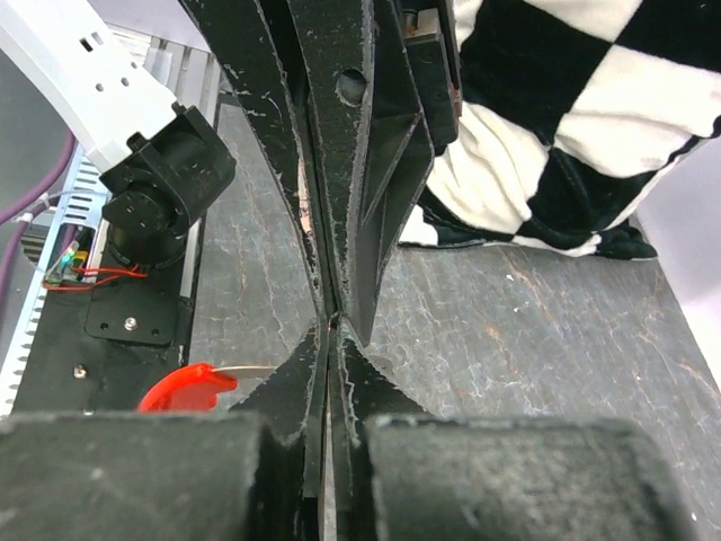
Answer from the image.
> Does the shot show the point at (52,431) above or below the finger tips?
Below
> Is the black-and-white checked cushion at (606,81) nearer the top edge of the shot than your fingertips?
Yes
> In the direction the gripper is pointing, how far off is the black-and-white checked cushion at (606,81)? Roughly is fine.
34 cm
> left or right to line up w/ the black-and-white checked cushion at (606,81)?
Right
